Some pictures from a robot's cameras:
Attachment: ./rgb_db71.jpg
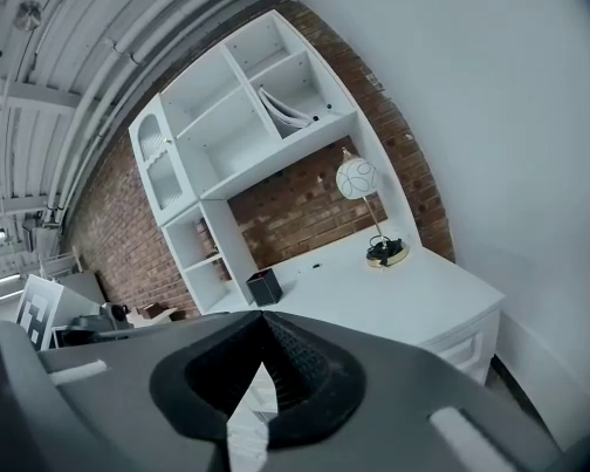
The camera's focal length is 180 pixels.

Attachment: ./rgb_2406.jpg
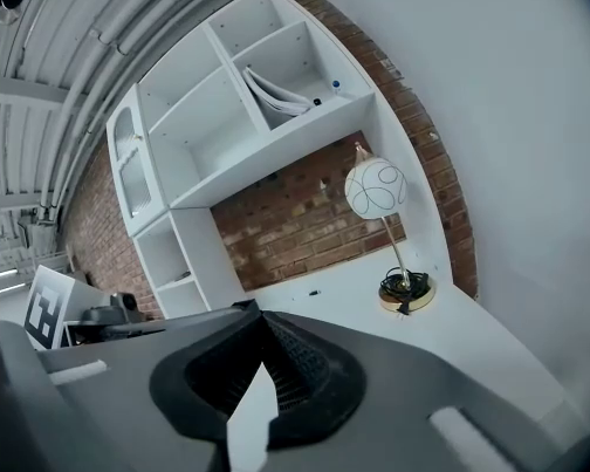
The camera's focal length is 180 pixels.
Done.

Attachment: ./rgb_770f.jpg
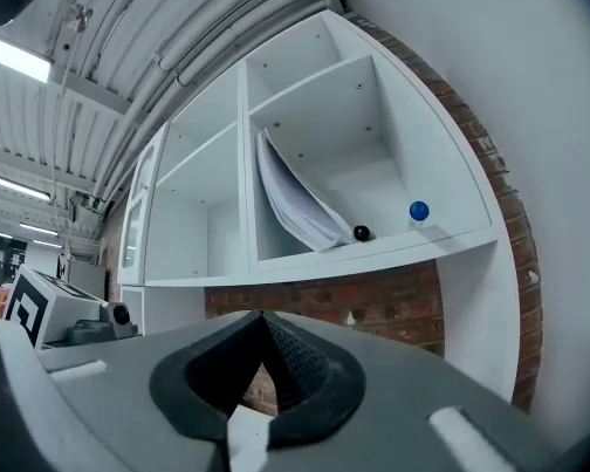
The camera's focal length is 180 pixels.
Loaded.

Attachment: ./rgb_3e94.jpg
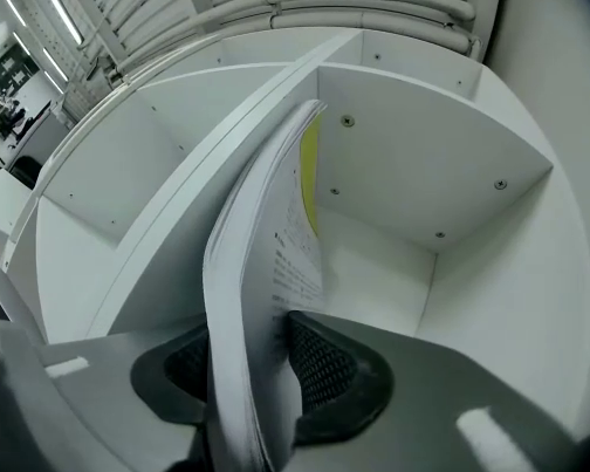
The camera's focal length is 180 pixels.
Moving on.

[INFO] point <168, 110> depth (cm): 26.5
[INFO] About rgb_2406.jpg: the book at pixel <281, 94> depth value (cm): 37.9
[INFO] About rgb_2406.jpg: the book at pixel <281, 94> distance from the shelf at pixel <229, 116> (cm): 37.7
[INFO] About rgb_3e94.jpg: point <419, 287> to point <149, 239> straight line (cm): 35.9
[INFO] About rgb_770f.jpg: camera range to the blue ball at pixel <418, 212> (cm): 13.0
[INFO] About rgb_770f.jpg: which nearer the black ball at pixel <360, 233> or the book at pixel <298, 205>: black ball
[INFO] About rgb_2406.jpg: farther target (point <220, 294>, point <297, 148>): point <220, 294>
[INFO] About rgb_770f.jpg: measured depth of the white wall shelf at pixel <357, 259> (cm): 18.6
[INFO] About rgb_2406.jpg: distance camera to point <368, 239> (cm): 70.0
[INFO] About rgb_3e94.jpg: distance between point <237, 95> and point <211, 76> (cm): 4.8
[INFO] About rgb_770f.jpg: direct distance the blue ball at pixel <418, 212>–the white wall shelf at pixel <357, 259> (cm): 7.7
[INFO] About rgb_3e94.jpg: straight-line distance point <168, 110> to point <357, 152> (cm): 38.7
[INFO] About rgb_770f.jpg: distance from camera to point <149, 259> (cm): 41.7
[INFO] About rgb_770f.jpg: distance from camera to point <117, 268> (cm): 145.2
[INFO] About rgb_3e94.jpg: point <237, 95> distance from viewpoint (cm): 19.5
